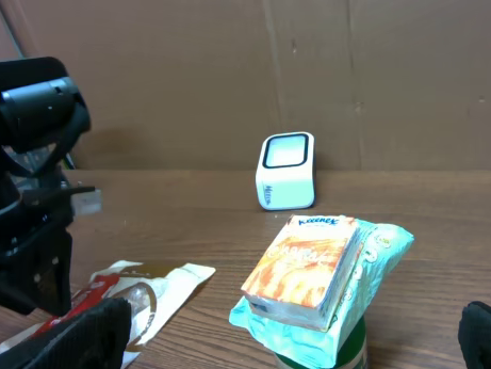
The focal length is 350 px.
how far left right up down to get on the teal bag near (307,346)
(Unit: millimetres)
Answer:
6 mm right, 90 mm down.
